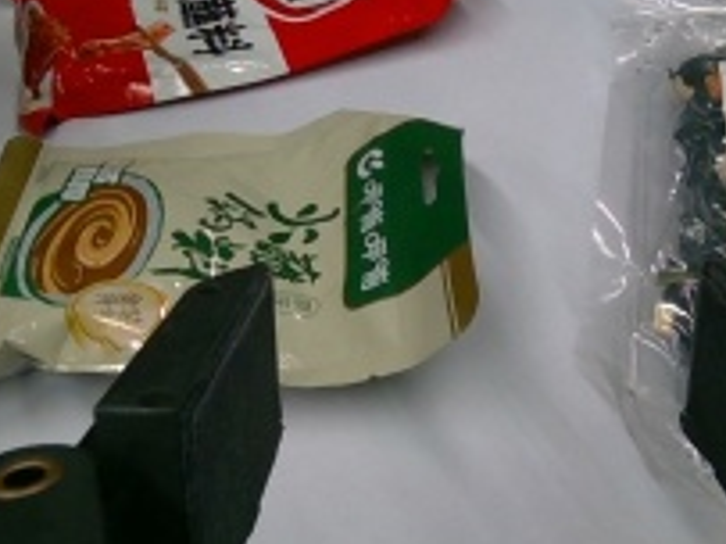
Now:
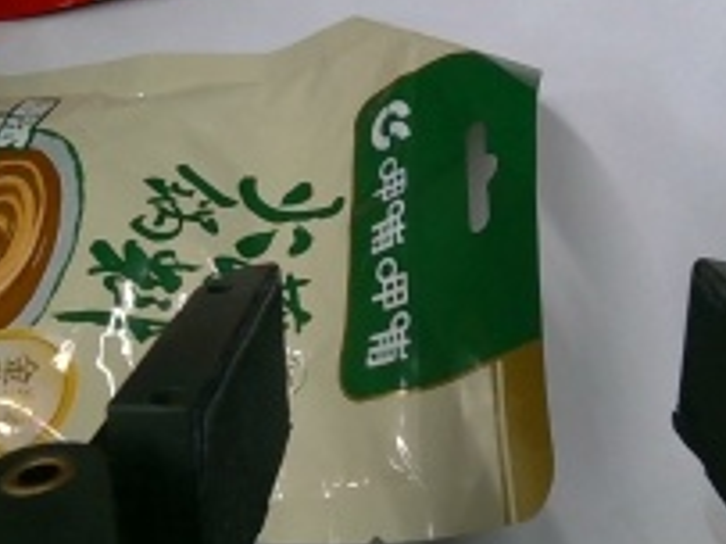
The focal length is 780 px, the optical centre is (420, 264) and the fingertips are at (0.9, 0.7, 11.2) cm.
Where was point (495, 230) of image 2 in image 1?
[441, 203]
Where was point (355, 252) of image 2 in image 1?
[350, 234]
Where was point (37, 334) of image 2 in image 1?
[139, 281]
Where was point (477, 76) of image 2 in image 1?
[426, 131]
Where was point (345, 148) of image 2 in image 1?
[339, 180]
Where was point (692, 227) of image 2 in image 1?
[558, 222]
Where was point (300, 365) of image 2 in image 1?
[317, 300]
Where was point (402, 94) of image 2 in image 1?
[377, 145]
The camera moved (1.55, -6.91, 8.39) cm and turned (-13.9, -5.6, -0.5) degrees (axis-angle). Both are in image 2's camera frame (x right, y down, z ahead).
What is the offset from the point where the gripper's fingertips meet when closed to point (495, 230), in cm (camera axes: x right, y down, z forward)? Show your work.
Match in image 1: (441, 203)
Lens distortion: small
Corrected for the turn = (441, 203) rotated by (13.9, 5.6, 0.5) degrees = (523, 4)
Parallax in y = 4 − 230 = -226 px
Pixels from centre = 4 − 264 = -260 px
Depth = (focal length × move down − pixels from centre × move ahead) ÷ parallax = (780 × (-6.91) − (-260) × 8.39) ÷ (-226) = (-5389.8 − (-2181.4)) ÷ (-226) = -3208.4 ÷ (-226) = 14.2 cm
Right of the camera = (x − centre x) × depth ÷ focal length = (495 − 420) × 14.2 ÷ 780 = 1.4 cm
Down from the camera = (y − centre y) × depth ÷ focal length = (230 − 264) × 14.2 ÷ 780 = -0.6 cm
Offset = (right, down, depth) − fingertips = (1.4, -0.6, 14.2) − (0.9, 0.7, 11.2) = (0.5, -1.3, 3.0) cm
Between the fingers? no
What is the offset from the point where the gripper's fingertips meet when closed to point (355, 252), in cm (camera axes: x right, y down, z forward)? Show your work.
Match in image 1: (350, 234)
Lens distortion: small
Corrected for the turn = (350, 234) rotated by (13.9, 5.6, 0.5) degrees = (427, 39)
Parallax in y = 39 − 252 = -213 px
Pixels from centre = 39 − 264 = -225 px
Depth = (focal length × move down − pixels from centre × move ahead) ÷ parallax = (780 × (-6.91) − (-225) × 8.39) ÷ (-213) = (-5389.8 − (-1887.75)) ÷ (-213) = -3502.05 ÷ (-213) = 16.4 cm
Right of the camera = (x − centre x) × depth ÷ focal length = (355 − 420) × 16.4 ÷ 780 = -1.4 cm
Down from the camera = (y − centre y) × depth ÷ focal length = (252 − 264) × 16.4 ÷ 780 = -0.3 cm
Offset = (right, down, depth) − fingertips = (-1.4, -0.3, 16.4) − (0.9, 0.7, 11.2) = (-2.3, -1.0, 5.2) cm
Between the fingers? no
